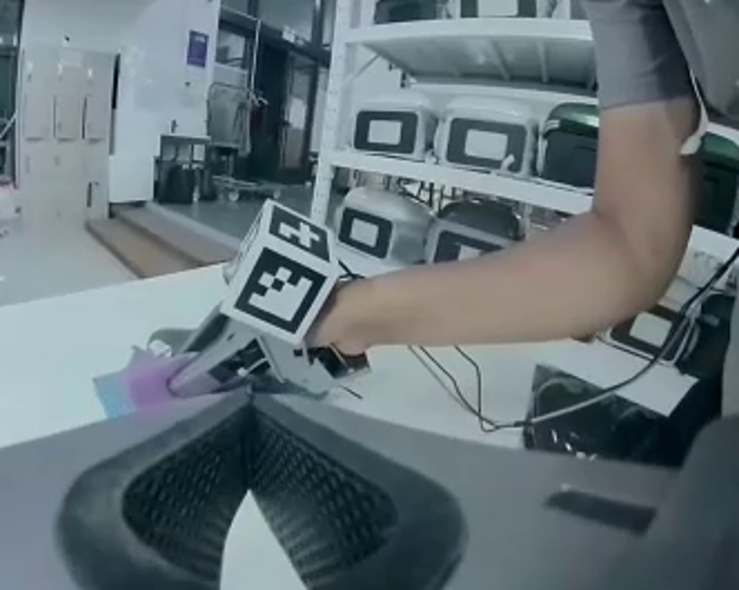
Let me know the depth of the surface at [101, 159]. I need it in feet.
7.7 feet.
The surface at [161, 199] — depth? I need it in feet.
9.4 feet.
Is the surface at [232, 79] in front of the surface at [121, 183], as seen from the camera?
No.
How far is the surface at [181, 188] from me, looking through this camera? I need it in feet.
9.5 feet.
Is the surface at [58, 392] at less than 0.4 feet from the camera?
No.
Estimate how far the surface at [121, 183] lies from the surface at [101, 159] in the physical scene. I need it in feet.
1.1 feet.
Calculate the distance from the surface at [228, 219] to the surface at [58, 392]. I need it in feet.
9.6 feet.
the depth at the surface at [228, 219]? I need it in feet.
9.4 feet.
